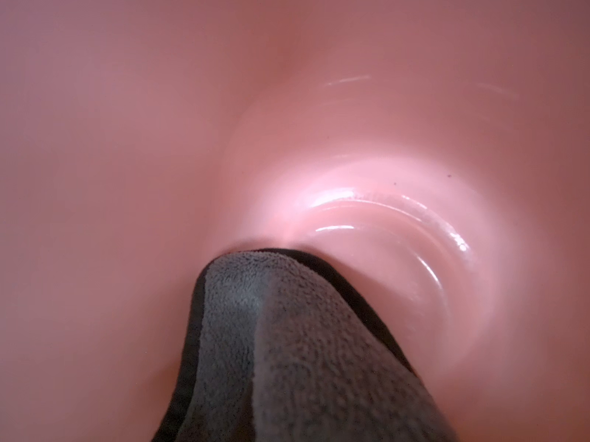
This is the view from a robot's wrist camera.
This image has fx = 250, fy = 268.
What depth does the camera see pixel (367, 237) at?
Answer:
Around 10.6 cm.
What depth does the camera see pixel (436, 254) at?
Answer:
Around 11.0 cm.
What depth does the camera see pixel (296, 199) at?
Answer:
Around 10.1 cm.
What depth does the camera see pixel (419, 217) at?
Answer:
Around 10.9 cm.
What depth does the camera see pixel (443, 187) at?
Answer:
Around 10.3 cm.
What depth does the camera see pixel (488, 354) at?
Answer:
Around 10.3 cm.
